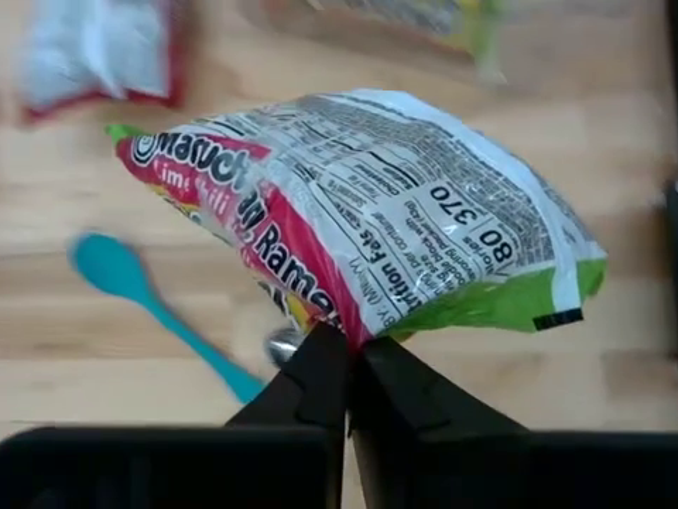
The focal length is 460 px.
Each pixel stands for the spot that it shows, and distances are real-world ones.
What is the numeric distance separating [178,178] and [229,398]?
0.727ft

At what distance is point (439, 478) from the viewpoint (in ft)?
0.17

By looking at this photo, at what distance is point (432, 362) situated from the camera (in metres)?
0.30

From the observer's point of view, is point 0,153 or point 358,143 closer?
point 358,143

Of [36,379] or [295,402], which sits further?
[36,379]

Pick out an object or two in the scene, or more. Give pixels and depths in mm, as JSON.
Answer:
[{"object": "pink-and-green crinkly ramen packet", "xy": [377, 217], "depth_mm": 101}]

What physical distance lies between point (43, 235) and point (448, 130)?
319 millimetres

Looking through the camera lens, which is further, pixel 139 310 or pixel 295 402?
pixel 139 310

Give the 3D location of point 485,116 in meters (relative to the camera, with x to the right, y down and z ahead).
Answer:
(0.098, -0.093, 0.317)

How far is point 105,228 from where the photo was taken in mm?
322

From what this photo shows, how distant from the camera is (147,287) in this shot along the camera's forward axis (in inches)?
12.41

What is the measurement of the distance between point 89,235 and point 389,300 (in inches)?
11.62

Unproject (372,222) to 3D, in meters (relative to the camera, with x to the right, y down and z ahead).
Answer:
(0.007, -0.007, 0.100)

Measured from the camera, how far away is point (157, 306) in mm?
315

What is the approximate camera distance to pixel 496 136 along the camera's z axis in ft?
1.04

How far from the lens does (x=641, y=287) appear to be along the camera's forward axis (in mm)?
302

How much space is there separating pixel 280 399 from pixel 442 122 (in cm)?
9.4

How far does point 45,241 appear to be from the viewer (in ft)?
1.06
